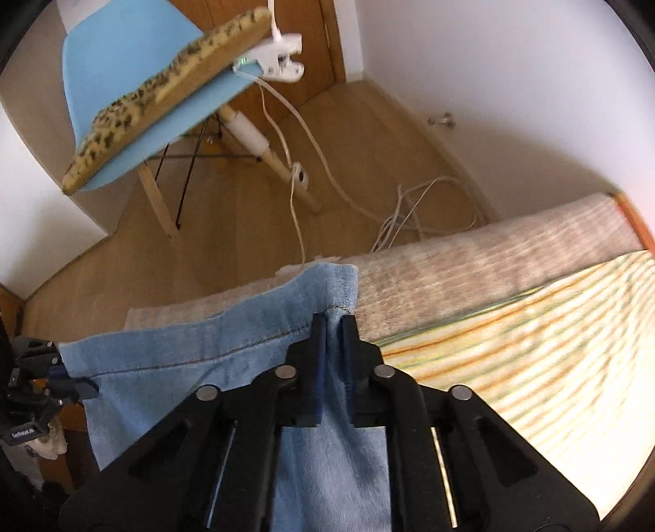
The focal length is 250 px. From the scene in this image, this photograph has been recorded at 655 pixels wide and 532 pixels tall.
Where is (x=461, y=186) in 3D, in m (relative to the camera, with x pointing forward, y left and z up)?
(0.611, -0.367, 0.213)

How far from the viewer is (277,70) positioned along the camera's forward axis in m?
0.279

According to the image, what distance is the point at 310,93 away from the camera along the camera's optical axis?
106.2cm

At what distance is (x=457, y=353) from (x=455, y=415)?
79 millimetres

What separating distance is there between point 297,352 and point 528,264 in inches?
6.38

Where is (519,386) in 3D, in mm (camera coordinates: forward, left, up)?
(102, -110, -71)

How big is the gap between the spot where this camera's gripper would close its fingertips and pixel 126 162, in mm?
332

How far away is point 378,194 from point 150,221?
990 mm

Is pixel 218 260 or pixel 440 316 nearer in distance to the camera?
pixel 440 316

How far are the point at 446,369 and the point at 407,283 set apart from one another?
0.056 metres

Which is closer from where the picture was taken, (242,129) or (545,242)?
(545,242)

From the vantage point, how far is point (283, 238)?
0.692 m

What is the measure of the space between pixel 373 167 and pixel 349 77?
0.799 meters

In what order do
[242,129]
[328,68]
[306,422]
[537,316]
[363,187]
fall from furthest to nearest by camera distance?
[328,68]
[363,187]
[242,129]
[537,316]
[306,422]

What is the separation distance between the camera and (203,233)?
2.608 feet

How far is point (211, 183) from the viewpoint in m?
0.923

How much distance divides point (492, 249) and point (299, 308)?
133mm

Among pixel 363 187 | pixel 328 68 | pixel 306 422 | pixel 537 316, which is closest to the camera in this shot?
pixel 306 422

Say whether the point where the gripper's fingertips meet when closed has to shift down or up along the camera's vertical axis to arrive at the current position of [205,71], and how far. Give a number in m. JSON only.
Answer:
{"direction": "up", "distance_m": 0.271}

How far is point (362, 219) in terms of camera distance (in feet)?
2.098

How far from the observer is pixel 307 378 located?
0.239ft

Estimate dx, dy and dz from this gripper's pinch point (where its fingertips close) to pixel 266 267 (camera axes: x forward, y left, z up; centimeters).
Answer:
(53.3, 16.8, 2.7)

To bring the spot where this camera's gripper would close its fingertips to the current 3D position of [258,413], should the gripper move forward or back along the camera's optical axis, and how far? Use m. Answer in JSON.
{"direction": "back", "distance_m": 0.075}

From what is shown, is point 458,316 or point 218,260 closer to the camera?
point 458,316

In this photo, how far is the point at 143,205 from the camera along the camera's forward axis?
3.364 feet

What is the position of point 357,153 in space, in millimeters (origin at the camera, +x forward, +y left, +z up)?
(765, -95, 358)

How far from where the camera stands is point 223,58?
221 mm
